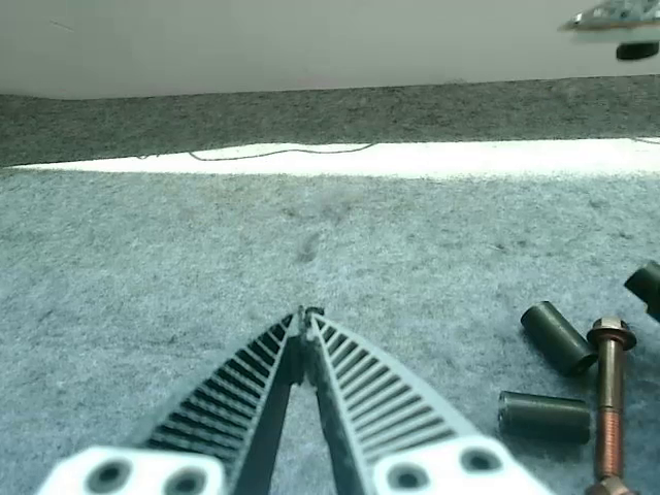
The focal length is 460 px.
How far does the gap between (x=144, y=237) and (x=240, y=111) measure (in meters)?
0.174

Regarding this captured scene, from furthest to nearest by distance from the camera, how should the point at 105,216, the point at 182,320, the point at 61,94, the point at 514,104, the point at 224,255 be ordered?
the point at 61,94 > the point at 514,104 > the point at 105,216 > the point at 224,255 > the point at 182,320

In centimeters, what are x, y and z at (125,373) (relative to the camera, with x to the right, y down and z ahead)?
(-10.9, 6.7, 24.9)

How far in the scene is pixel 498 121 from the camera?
38.3cm

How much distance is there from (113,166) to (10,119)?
18.4 centimetres

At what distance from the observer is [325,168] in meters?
0.362

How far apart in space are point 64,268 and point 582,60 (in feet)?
1.471

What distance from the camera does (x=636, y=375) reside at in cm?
21.7

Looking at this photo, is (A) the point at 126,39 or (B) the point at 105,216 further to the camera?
(A) the point at 126,39

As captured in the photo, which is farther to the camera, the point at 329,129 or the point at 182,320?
the point at 329,129

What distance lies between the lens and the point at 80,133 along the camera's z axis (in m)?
0.446

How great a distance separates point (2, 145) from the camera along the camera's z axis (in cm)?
44.6

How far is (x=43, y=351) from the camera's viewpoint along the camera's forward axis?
0.266m

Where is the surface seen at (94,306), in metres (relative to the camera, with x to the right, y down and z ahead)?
(-0.144, 0.036, 0.286)

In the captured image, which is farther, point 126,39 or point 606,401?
point 126,39

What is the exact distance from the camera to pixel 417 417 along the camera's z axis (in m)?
0.085

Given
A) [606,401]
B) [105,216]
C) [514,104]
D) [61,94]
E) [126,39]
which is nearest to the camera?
[606,401]

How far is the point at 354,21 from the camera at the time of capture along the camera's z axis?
0.413 meters

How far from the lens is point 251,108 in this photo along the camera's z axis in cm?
44.3

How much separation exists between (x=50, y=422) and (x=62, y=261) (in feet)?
0.404

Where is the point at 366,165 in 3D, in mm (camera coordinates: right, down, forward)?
(28, -63, 358)

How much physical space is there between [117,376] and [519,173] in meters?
0.289

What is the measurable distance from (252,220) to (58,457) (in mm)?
176
